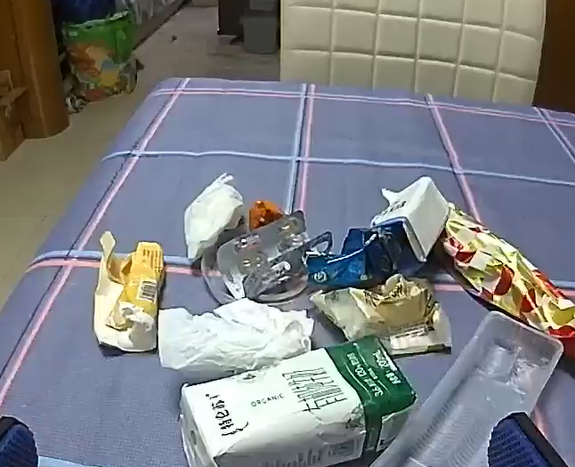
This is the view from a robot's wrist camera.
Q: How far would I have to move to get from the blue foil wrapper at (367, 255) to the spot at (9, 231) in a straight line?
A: ~169.7 cm
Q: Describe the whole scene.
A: Crumpled wrappers, tissues, cartons and clear plastic packaging are spread over a purple-blue checked cloth. A cream padded chair back stands behind it, and a colourful bag sits on the floor at the upper left.
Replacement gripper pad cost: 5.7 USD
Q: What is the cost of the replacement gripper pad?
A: 5.7 USD
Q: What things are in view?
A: Wrappers, crumpled tissues, cartons, a blister pack, a clear plastic tray, a checked cloth, a cream chair back and a colourful bag
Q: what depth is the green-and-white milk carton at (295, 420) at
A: ~23.3 cm
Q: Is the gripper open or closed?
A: The gripper is open, with its two tips apart at the bottom corners.
